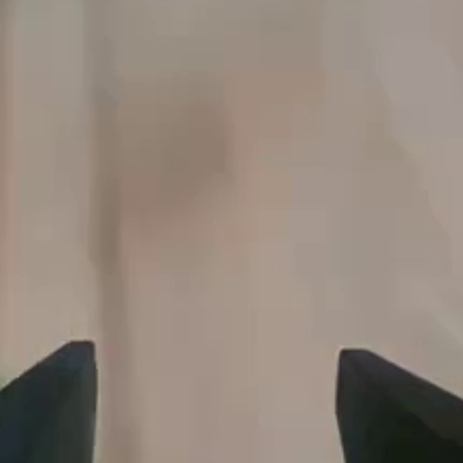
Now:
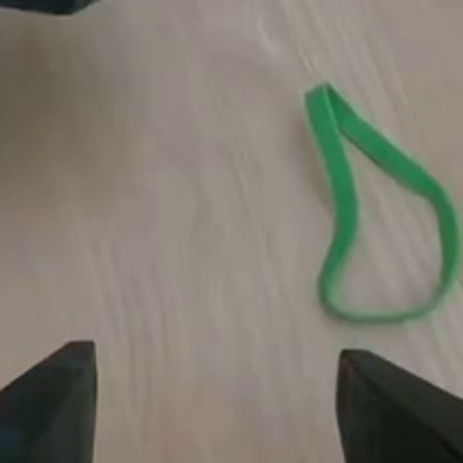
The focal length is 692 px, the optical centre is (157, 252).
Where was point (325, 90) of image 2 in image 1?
out of view
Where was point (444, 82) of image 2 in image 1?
out of view
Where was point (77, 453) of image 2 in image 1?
on the gripper
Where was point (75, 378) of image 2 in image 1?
on the gripper
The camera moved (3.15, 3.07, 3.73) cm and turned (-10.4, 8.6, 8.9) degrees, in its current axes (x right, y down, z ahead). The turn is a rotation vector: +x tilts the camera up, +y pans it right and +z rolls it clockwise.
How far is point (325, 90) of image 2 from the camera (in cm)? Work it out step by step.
Same point in image 1: out of view, so can't triangulate
Depth by eye ≈ 20.0 cm
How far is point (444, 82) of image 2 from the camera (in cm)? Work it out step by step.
Same point in image 1: out of view, so can't triangulate
Depth by eye ≈ 20.0 cm
